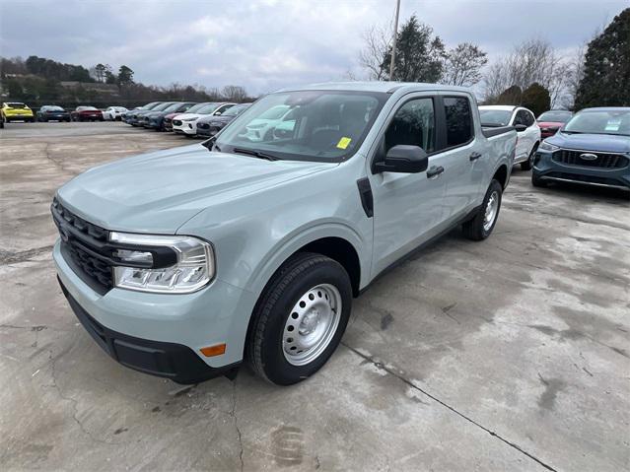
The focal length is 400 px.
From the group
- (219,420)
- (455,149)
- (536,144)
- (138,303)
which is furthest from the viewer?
(536,144)

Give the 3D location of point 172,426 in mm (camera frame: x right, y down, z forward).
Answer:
(-786, 1046, 2181)

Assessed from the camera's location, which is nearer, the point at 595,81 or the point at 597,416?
the point at 597,416

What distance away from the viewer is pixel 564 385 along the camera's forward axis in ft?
8.36

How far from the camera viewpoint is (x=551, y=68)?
1422 inches

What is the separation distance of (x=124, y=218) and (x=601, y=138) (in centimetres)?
864

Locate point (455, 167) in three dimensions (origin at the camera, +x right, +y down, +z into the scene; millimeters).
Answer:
(1338, -655, 3762)

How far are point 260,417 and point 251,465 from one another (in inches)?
12.1

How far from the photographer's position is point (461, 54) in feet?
116

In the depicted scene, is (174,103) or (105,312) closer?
(105,312)

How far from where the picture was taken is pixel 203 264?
182 cm

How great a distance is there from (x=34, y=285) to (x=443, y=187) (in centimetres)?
389

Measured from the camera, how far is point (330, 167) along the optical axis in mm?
2514

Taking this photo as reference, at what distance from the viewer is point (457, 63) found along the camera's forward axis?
35296mm

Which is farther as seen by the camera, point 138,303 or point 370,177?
point 370,177

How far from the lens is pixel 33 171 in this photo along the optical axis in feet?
30.8

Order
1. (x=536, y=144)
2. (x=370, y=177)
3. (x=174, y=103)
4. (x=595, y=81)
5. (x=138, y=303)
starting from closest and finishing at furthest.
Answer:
(x=138, y=303) < (x=370, y=177) < (x=536, y=144) < (x=174, y=103) < (x=595, y=81)

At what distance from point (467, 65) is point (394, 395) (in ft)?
128

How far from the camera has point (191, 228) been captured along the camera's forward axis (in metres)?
1.79

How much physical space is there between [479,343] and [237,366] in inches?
73.9

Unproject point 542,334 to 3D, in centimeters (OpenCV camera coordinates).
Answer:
(179, 77, 311)

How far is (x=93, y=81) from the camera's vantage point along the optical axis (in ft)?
194

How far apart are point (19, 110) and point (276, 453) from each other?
36.8 meters
